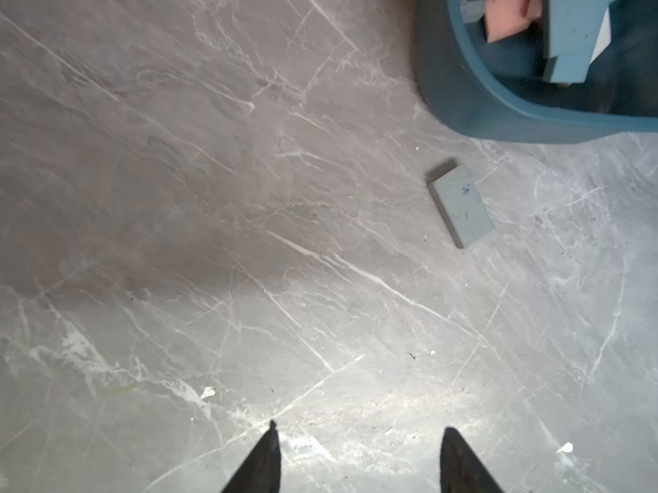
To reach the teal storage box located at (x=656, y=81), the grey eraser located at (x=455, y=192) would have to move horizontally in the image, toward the right.
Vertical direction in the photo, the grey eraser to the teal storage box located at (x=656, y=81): up.
